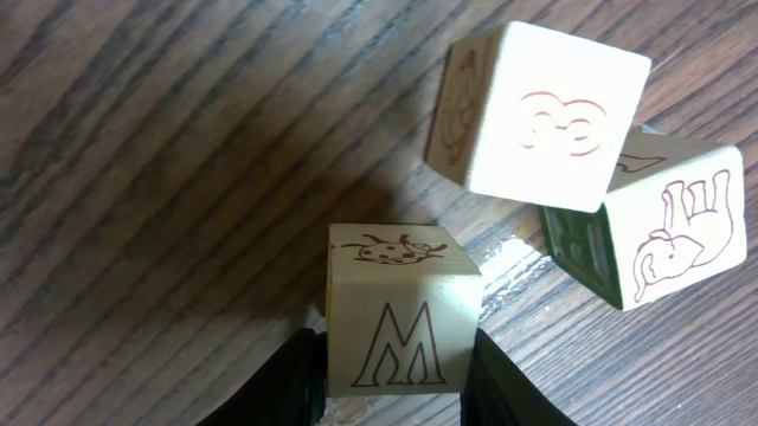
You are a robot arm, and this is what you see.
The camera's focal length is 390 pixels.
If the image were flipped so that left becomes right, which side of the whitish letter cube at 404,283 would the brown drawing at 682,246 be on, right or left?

left

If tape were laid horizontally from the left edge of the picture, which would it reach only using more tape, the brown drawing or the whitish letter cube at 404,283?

the brown drawing

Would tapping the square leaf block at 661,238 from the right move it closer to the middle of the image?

yes

